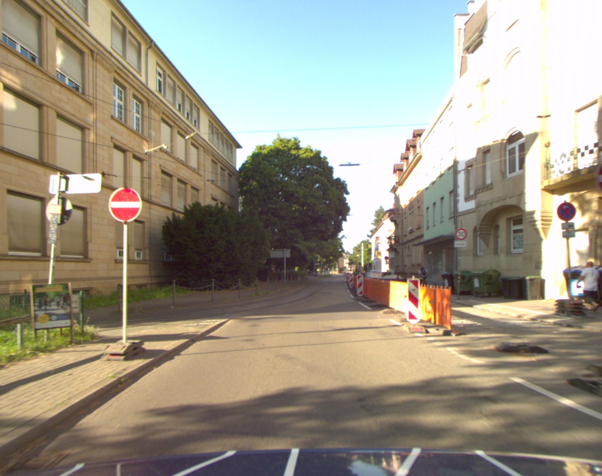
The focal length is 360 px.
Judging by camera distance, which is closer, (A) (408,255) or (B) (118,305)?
(B) (118,305)

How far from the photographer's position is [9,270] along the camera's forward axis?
1347cm

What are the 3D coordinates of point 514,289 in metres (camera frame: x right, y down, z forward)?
(9.79, 2.41, 16.44)

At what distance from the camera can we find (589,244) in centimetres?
1446

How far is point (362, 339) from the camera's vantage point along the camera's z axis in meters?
9.25

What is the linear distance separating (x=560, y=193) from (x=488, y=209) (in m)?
4.45

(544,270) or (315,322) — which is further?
(544,270)

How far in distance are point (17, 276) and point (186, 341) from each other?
10.2 m

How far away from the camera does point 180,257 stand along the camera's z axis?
22896 millimetres

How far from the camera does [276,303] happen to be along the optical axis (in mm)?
18022

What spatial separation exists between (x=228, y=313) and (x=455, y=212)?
16.8 metres

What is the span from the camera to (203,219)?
23861mm

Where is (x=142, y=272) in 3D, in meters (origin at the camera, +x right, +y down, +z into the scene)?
(-10.08, 2.23, 22.49)

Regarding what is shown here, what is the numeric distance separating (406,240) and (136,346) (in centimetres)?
3764

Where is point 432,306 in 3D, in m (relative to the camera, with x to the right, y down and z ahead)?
(3.36, 1.77, 9.13)

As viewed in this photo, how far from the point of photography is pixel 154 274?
23969mm

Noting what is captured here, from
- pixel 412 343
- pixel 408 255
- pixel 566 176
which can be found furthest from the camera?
pixel 408 255

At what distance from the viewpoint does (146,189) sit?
23.6 meters

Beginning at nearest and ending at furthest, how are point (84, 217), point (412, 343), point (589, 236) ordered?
point (412, 343), point (589, 236), point (84, 217)

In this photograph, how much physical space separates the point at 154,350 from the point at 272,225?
98.8ft

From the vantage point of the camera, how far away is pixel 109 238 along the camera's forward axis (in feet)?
64.0

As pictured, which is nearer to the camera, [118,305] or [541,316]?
[541,316]

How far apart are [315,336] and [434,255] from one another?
2234 cm
